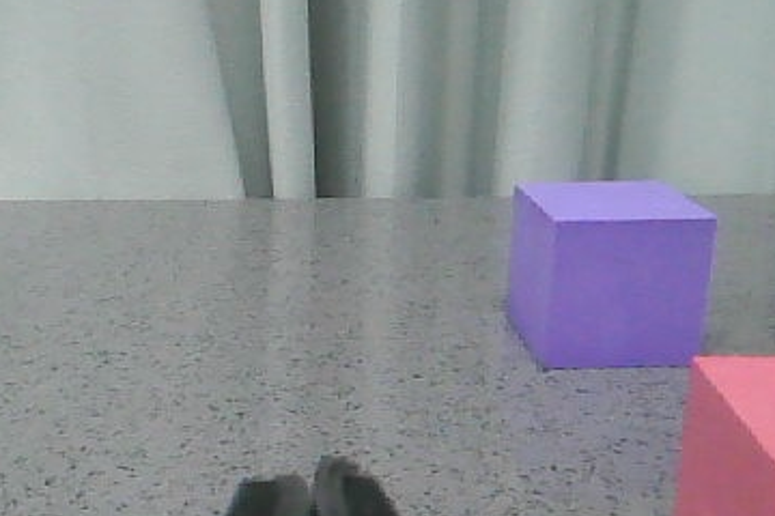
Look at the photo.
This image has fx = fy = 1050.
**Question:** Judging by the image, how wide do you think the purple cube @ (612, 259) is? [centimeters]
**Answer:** 8.0cm

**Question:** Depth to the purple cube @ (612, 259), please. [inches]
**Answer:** 15.4in

